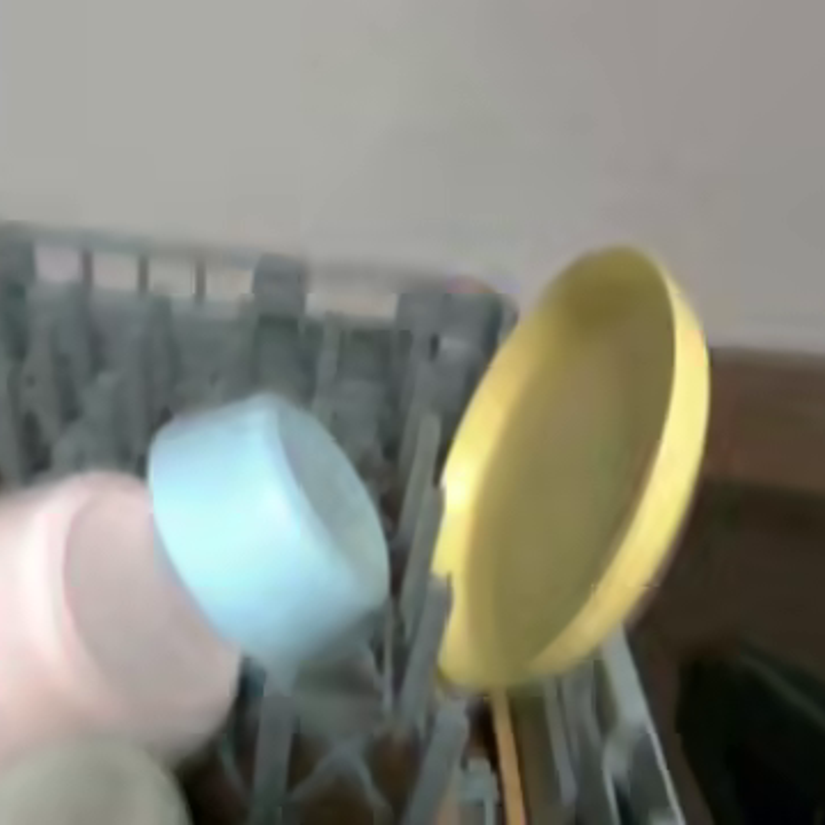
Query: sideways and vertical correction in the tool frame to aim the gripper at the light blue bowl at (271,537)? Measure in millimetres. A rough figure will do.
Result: left: 11 millimeters, down: 79 millimeters
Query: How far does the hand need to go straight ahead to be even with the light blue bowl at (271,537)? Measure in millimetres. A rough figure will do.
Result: 141 millimeters
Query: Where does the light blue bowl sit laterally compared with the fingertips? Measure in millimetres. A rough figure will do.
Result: left: 11 millimeters
